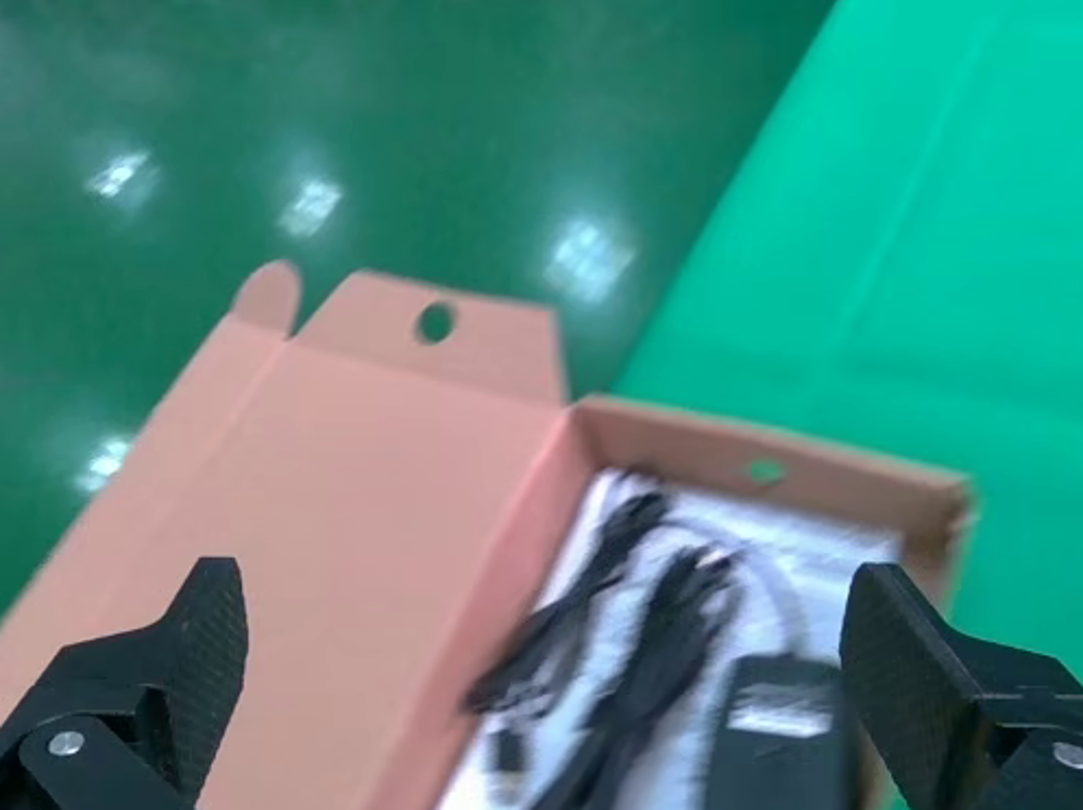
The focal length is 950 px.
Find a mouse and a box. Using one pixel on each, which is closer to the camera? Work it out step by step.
Mouse: pixel (774, 778), depth ≈ 35.8 cm
Box: pixel (787, 460), depth ≈ 40.2 cm
Depths: 35.8 < 40.2
Closer: mouse
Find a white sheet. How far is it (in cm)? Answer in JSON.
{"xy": [826, 569], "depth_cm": 40.4}
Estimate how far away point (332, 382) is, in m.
0.51
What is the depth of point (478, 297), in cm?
54.8
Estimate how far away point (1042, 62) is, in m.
0.50
